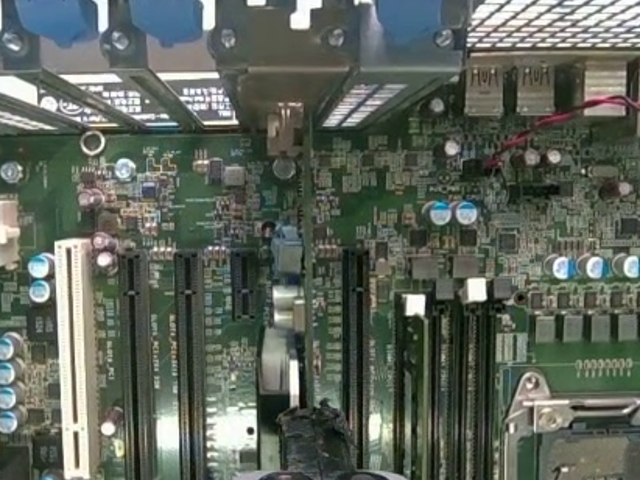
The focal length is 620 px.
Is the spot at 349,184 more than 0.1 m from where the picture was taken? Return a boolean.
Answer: True
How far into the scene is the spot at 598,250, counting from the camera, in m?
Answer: 0.237
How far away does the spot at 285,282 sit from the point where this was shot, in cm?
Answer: 16.8
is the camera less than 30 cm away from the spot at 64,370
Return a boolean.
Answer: True
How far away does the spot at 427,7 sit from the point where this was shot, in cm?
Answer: 10.6
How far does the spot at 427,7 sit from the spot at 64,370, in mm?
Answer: 176
